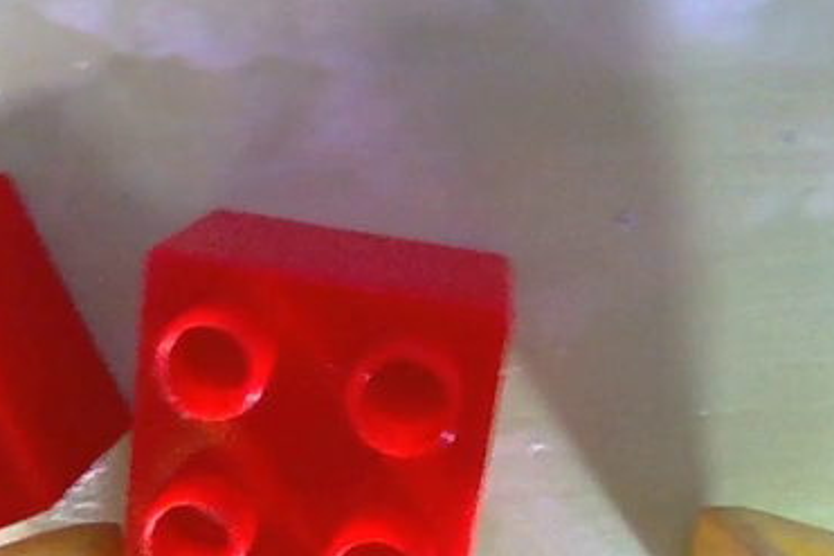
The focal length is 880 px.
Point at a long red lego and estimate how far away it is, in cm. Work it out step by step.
Pixel: (320, 377)
Edges: (131, 479), (474, 508)
Apparent size = sqrt((474 - 131)^2 + (508 - 479)^2) = 344 px
Real size: about 3.0 cm
Distance = focal length * real size / apparent size = 880 * 3.0 / 344 = 7.7 cm
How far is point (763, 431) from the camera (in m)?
0.090
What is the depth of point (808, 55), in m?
0.082
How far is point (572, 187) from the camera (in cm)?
8.7
